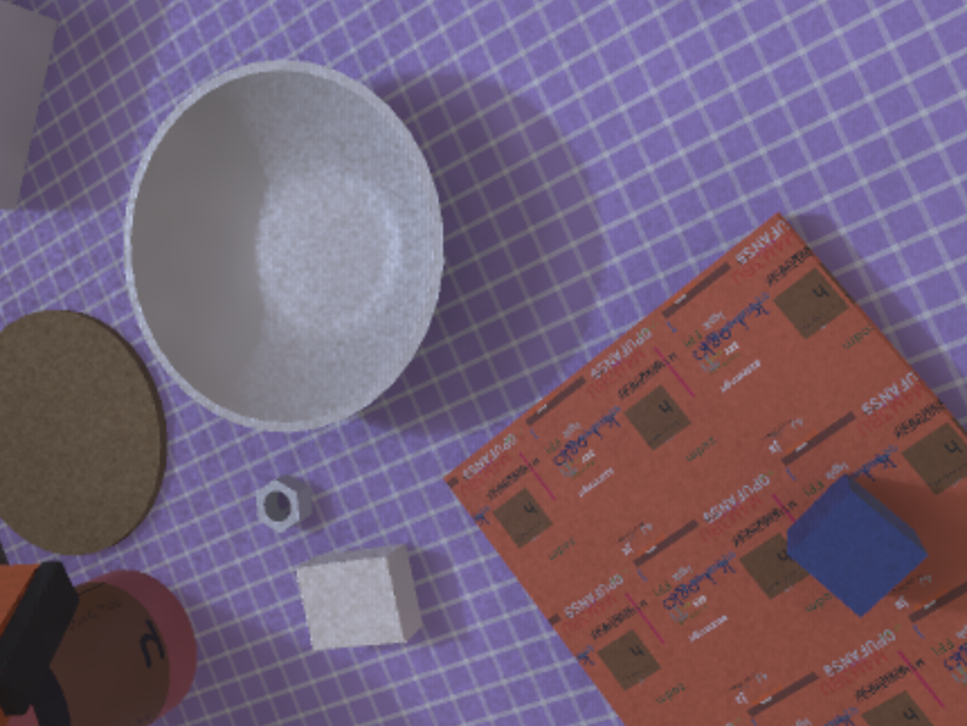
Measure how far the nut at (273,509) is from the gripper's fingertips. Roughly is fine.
About 22 centimeters
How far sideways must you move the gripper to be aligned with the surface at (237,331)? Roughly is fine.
8 centimeters left
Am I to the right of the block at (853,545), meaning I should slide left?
No
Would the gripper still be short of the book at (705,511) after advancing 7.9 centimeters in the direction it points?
Yes
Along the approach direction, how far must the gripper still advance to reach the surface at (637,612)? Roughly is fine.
About 10 centimeters
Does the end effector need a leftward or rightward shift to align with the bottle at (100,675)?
Left
